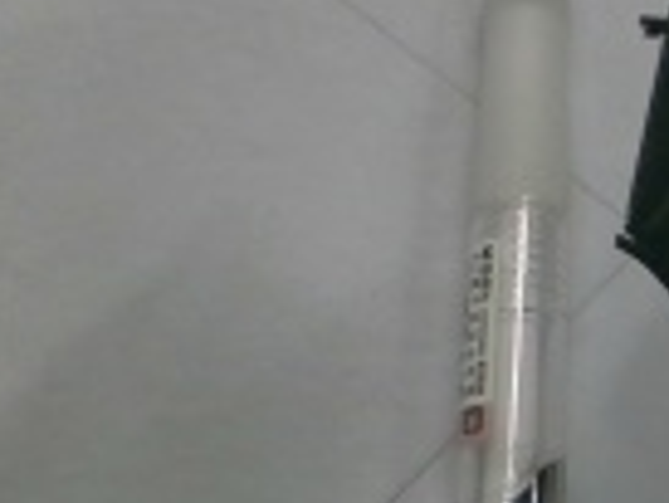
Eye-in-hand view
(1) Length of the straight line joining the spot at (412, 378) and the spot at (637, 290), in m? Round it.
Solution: 0.03
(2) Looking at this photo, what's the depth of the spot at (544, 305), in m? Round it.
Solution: 0.14
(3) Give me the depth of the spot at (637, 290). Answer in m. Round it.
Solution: 0.14
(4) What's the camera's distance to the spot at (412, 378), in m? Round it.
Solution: 0.13
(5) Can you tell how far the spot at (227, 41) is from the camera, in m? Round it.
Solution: 0.15
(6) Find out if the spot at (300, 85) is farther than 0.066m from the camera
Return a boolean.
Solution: true
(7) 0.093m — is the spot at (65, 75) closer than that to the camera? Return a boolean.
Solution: false
